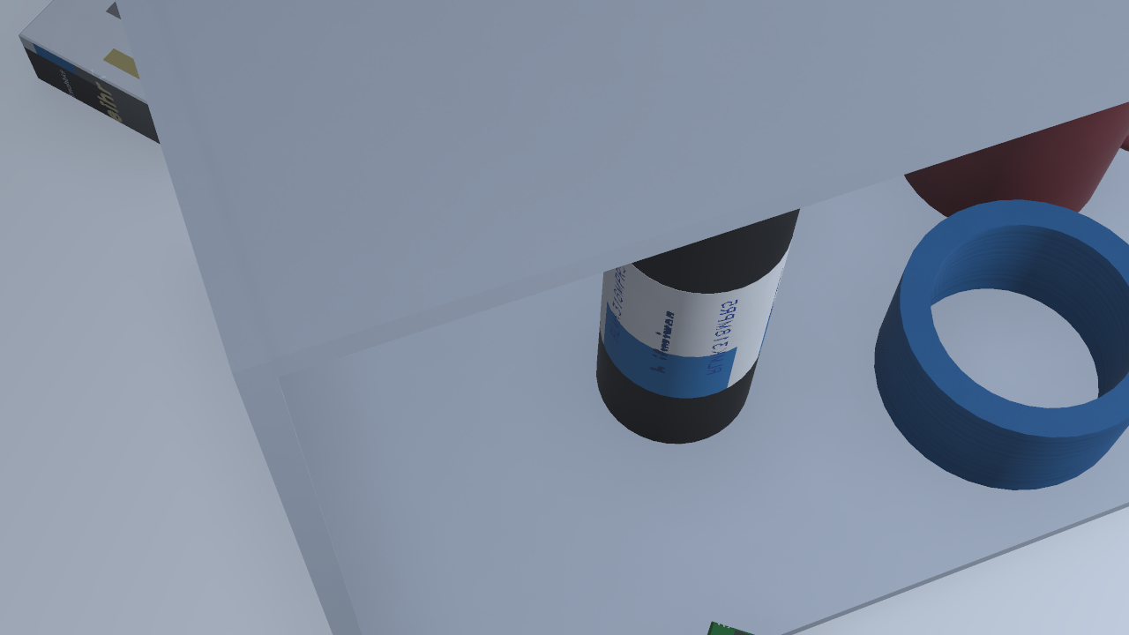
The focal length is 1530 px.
Let me check the distance from point (770, 541) to point (1120, 283).
Options: 7.6 cm | 16.1 cm | 11.0 cm
16.1 cm
Along the viewing direction, how far away is point (624, 396)?
Options: 101.5 cm | 56.3 cm
56.3 cm
Range to point (57, 297)?
Options: 34.6 cm | 19.6 cm | 61.3 cm | 108.7 cm
61.3 cm
